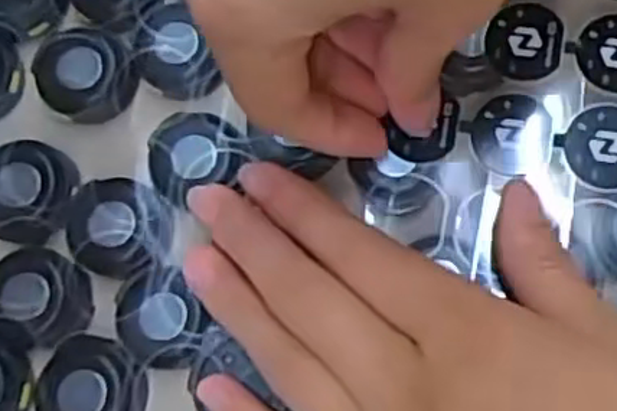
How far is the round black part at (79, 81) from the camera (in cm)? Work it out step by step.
Opposite edges: (32, 75), (139, 76)
Real span ≈ 3.4 cm
Span in the image = sqrt((139 - 32)^2 + (76 - 75)^2) = 107 px
Focal length ≈ 880 px
Depth = focal length * real span / span in the image = 880 * 3.4 / 107 = 28.0 cm
